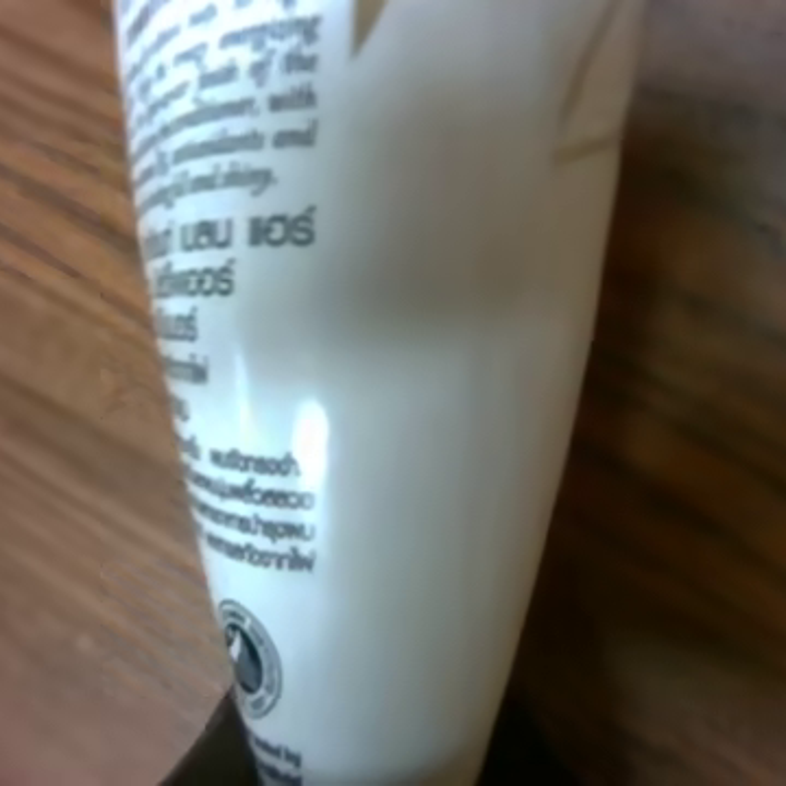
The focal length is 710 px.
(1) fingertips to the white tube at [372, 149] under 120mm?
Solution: Yes.
